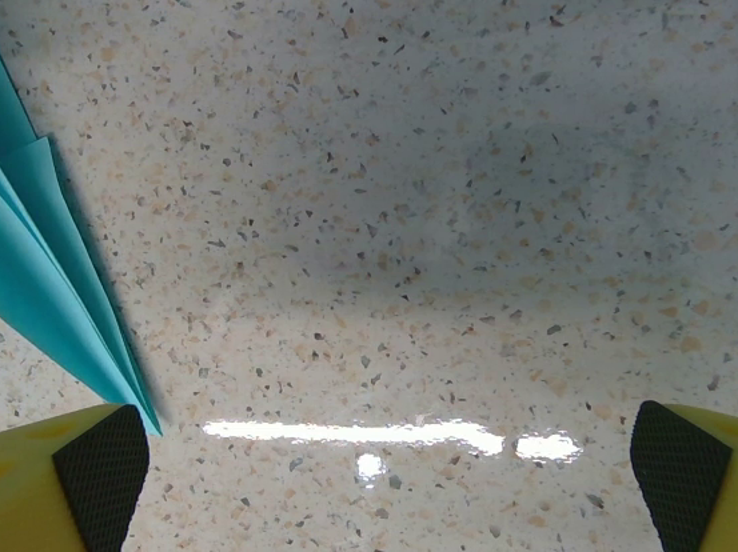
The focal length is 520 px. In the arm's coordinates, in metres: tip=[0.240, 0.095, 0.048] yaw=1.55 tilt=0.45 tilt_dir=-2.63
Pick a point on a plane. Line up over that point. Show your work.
Plane: pixel (20, 246)
Going straight down, the gripper lands at: (428, 360)
Error right in the picture ≈ -0.125 m
Error up in the picture ≈ 0.029 m
Picture right, in the arm's axes = (cos(yaw), sin(yaw)) = (cos(1.55), sin(1.55)) = (0.021, 1.000)
Picture up, in the arm's axes = (-sin(yaw), cos(yaw)) = (-1.000, 0.021)
Move = error right × picture right + error up × picture up = -0.125 × (0.021, 1.000) + 0.029 × (-1.000, 0.021) = (-0.032, -0.124) m
New position = tip + move = (0.240, 0.095) + (-0.032, -0.124) = (0.208, -0.029) m
Length of the move = √((-0.032)² + (-0.124)²) = 0.128 m
Lined up to begin with (within 0.02 m)? 0.128 ≥ 0.02, so no
